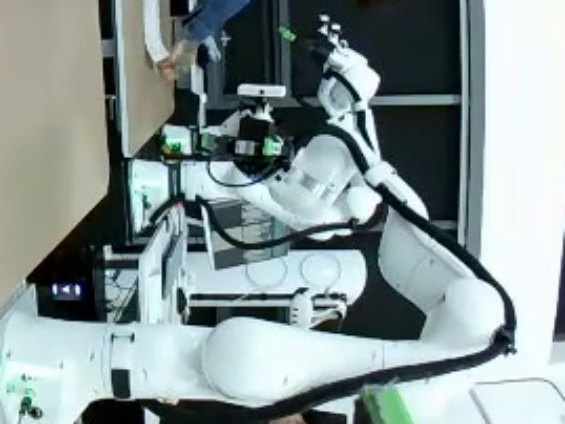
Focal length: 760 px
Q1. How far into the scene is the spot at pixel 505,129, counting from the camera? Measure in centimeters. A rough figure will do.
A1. I'd estimate 448 centimeters.

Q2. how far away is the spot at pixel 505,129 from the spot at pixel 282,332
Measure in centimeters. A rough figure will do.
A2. 378 centimeters or so.

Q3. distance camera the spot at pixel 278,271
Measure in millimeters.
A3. Around 3599 millimeters.

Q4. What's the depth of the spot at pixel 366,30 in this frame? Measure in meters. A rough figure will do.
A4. Depth: 4.62 meters.

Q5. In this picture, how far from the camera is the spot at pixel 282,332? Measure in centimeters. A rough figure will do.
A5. It's 101 centimeters away.

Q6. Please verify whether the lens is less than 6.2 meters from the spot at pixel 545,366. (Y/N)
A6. Y.

